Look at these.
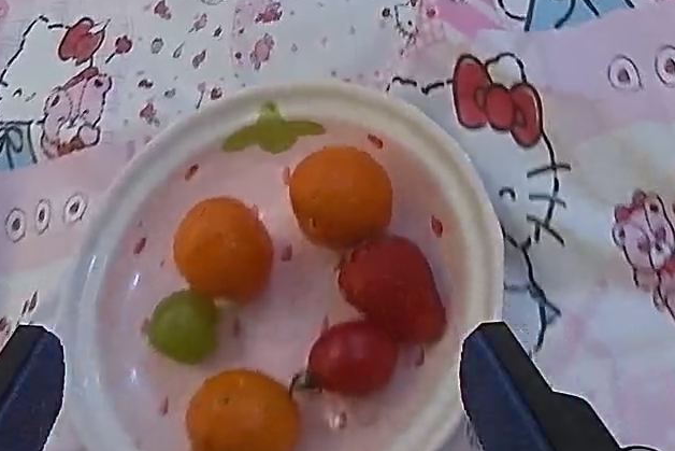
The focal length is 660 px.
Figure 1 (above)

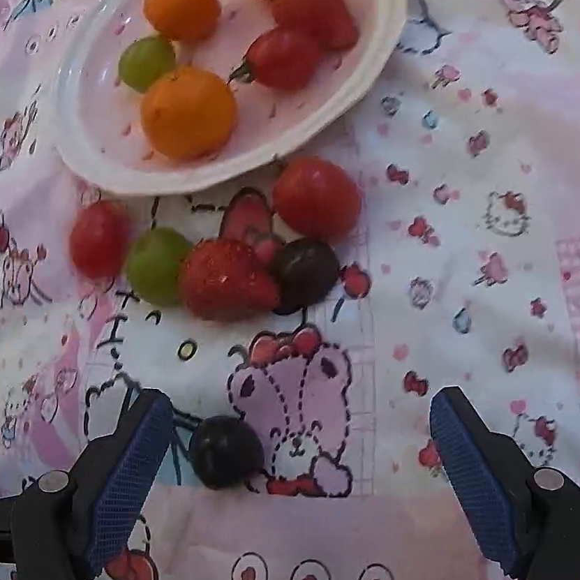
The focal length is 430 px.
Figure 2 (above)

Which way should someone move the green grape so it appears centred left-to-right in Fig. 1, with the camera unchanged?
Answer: Right.
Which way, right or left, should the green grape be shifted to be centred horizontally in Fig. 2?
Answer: Right.
